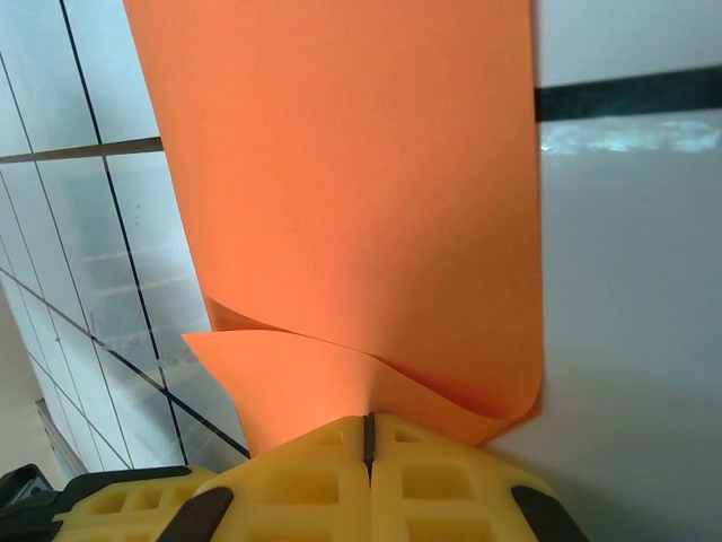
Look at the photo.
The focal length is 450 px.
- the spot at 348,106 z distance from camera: 7.3 centimeters.
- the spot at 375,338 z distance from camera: 8.6 centimeters.
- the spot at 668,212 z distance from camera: 4.8 centimeters.
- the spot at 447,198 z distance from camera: 6.7 centimeters.
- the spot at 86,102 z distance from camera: 15.3 centimeters.
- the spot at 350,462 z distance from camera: 7.0 centimeters.
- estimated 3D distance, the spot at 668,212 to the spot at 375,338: 5.2 centimeters.
